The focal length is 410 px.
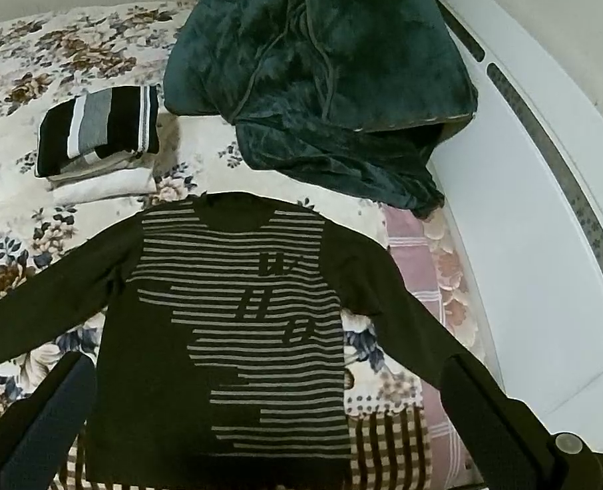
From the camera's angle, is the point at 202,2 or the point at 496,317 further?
the point at 202,2

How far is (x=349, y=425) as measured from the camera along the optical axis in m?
0.668

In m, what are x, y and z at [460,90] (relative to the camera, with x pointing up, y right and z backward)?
(0.378, 0.400, -0.924)

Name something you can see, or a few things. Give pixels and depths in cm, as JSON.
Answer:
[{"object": "white headboard", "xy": [572, 211], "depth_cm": 65.7}]

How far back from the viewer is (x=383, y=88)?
0.960 meters

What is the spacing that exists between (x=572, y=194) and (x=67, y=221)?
105.6 centimetres

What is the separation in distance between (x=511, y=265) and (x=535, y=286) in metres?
0.085

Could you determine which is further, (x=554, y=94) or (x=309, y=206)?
(x=309, y=206)

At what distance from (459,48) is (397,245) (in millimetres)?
604

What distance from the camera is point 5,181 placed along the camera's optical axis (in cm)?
85.4

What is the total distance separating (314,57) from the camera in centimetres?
106.4

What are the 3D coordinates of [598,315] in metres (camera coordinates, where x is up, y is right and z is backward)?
(-0.123, 0.517, -0.574)

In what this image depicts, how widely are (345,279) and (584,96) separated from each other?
0.616 meters

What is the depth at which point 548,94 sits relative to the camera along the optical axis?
71.8 cm

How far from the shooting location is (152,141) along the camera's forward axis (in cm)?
82.6

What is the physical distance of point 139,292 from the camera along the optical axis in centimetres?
75.3

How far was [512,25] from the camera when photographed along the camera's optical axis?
31.81 inches
